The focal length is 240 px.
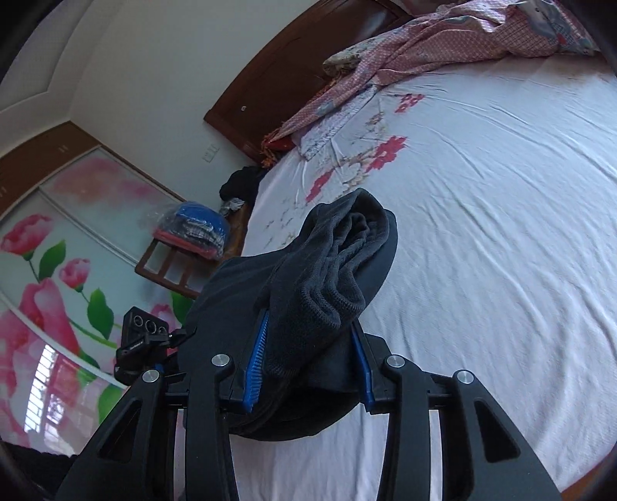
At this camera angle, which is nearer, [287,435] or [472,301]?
[287,435]

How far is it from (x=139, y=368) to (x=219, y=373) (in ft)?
0.836

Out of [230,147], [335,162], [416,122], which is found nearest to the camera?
[416,122]

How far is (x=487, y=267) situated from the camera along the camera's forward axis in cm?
18.8

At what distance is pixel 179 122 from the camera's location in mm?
1464

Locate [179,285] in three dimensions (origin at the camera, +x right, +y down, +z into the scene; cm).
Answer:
(-69.8, 14.7, 114.5)

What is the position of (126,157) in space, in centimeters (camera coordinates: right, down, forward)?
(-164.3, -91.4, 152.6)

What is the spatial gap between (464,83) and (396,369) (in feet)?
1.947

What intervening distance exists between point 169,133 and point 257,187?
1.008 metres

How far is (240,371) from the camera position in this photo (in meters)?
0.074

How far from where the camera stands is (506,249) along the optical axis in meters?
0.176

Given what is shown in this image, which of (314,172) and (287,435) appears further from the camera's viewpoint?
(314,172)

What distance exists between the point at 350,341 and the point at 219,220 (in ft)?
4.585

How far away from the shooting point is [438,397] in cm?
6.1

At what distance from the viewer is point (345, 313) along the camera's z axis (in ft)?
0.312

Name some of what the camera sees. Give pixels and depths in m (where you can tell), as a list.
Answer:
- pants [319,285]
- pink checked quilt [443,42]
- headboard [292,73]: 1.331 m

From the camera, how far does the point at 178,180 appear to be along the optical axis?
1.784 metres

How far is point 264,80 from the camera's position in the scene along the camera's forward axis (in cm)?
134.9
